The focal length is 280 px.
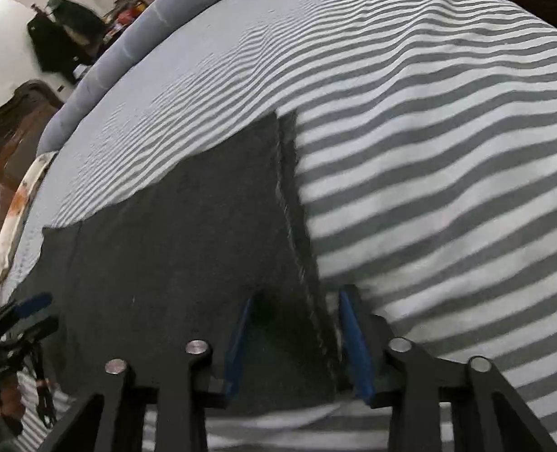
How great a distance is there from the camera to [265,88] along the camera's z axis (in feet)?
0.697

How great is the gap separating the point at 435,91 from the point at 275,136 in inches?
4.06

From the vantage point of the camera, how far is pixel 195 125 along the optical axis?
24.4 cm

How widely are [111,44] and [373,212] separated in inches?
127.22

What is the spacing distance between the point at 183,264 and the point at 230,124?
11.6 cm

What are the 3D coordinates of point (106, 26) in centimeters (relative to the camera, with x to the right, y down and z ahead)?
(-165.1, -183.2, 171.2)

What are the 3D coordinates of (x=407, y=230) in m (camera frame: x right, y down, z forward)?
(0.053, 0.002, 0.106)

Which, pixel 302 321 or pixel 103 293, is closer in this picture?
pixel 302 321

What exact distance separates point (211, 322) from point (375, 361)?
0.094m

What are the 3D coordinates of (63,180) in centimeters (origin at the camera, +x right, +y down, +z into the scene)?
(-59.2, -12.2, 58.7)

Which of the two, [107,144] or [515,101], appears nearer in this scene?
[515,101]

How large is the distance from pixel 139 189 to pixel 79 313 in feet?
0.457

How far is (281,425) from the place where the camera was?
10.2cm

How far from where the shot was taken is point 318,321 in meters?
0.111

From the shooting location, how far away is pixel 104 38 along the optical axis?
1.893 meters

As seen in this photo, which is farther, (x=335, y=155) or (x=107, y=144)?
(x=107, y=144)

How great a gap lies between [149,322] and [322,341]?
0.394 ft

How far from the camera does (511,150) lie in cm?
9.2

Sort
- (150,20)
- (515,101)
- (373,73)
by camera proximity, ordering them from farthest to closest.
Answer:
(150,20), (373,73), (515,101)

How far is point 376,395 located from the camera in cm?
6.1

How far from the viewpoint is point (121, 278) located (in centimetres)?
19.9

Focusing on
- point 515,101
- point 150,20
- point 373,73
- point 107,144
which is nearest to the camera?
point 515,101

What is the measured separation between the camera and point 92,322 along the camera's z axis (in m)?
0.198
